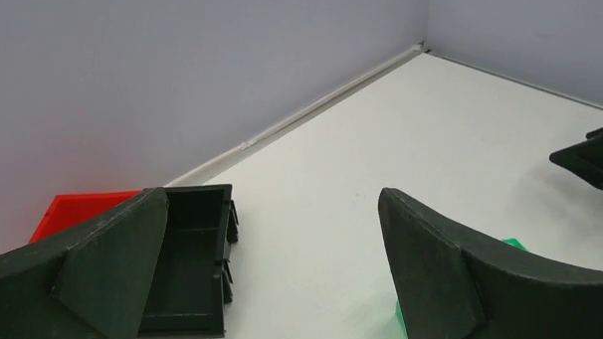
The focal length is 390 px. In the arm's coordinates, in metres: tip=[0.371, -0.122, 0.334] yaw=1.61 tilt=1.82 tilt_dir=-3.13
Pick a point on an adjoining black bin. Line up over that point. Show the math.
Adjoining black bin: at (190, 291)
Going straight down, the gripper lands: below the image
Error right in the image: about -0.149 m
Error up in the image: about 0.168 m
Image right, in the arm's axes = (cos(yaw), sin(yaw)) = (cos(1.61), sin(1.61)) = (-0.039, 0.999)
Image up, in the arm's axes = (-sin(yaw), cos(yaw)) = (-0.999, -0.039)
Move = error right * image right + error up * image up = -0.149 * (-0.039, 0.999) + 0.168 * (-0.999, -0.039) = (-0.162, -0.155) m
New position = tip + move = (0.371, -0.122) + (-0.162, -0.155) = (0.209, -0.277) m
Distance to move = sqrt((-0.162)^2 + (-0.155)^2) = 0.224 m
Lined up before moving (within 0.02 m)? 0.224 >= 0.02, so no
